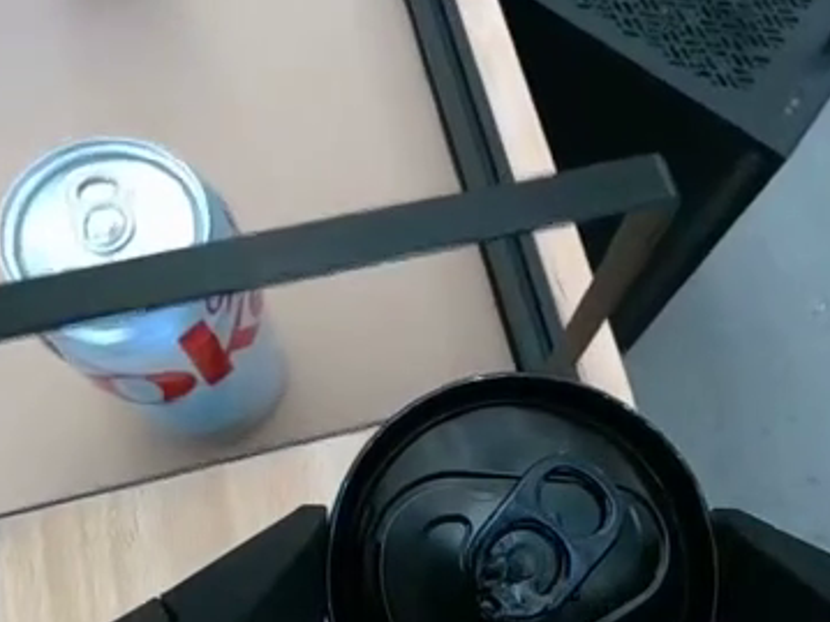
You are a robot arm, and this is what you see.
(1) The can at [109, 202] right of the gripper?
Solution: No.
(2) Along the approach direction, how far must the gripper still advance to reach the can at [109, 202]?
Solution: The can at [109, 202]: 10.6 cm.
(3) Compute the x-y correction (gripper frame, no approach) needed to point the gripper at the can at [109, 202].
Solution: Move 10.0 cm left and 3.9 cm up.
